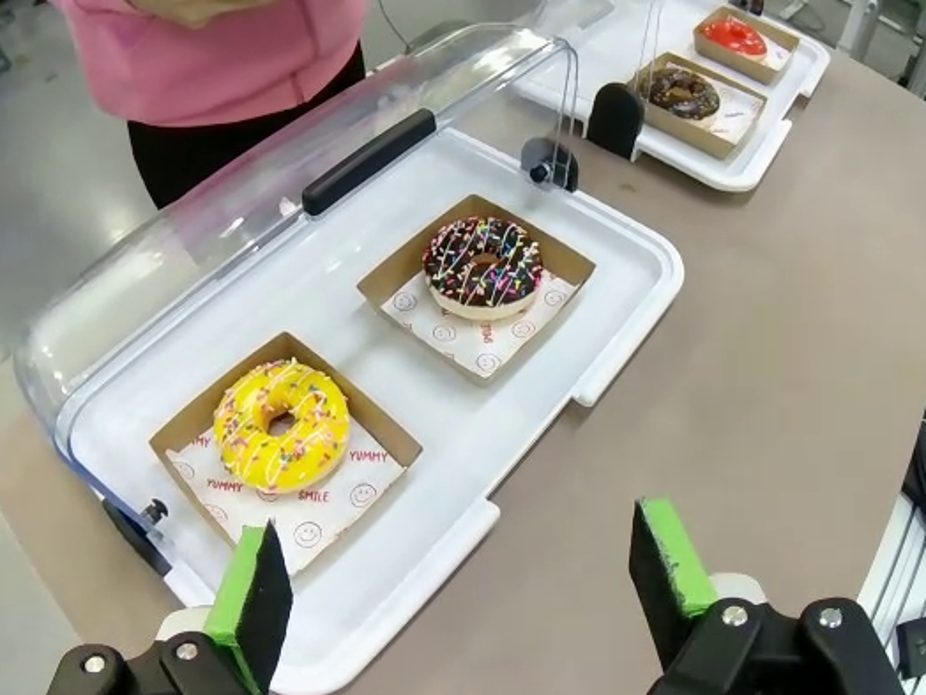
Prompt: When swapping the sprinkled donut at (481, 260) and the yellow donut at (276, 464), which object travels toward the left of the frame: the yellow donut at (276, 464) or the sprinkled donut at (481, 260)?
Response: The sprinkled donut.

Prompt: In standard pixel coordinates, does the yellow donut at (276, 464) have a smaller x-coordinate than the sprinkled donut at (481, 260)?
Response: Yes.

